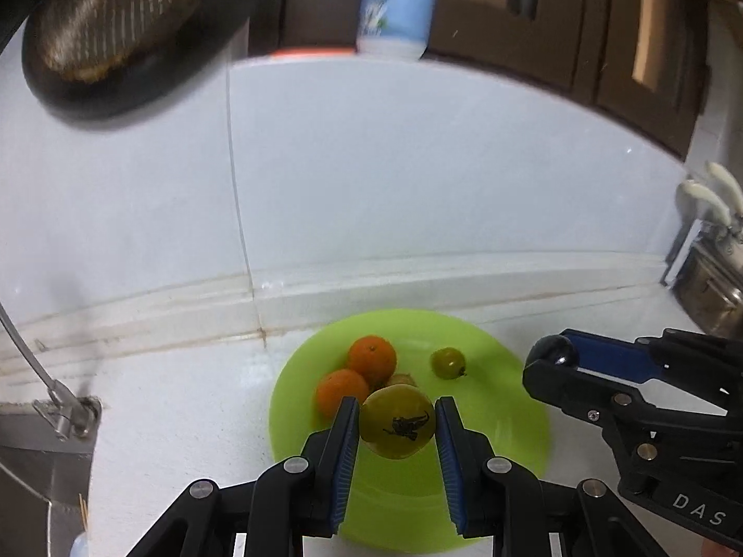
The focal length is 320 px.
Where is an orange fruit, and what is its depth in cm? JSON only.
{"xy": [343, 383], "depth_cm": 22.3}
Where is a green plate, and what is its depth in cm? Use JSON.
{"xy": [395, 503], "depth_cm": 19.0}
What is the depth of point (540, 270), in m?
0.362
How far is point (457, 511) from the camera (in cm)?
6.9
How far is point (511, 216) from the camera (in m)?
0.310
